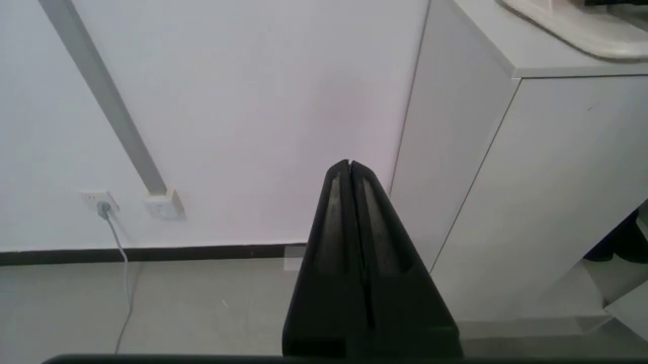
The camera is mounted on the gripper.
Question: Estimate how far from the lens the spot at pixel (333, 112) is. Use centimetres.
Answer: Around 60.5 centimetres.

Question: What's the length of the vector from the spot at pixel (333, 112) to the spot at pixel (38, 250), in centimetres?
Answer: About 88.9 centimetres apart.

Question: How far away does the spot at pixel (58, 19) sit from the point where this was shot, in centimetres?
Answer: Estimated at 47.6 centimetres.

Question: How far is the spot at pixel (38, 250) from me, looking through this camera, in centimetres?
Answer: Close to 89.5 centimetres.

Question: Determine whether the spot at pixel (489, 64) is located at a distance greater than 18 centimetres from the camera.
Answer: Yes

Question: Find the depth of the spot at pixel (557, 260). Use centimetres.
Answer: It's roughly 50.7 centimetres from the lens.

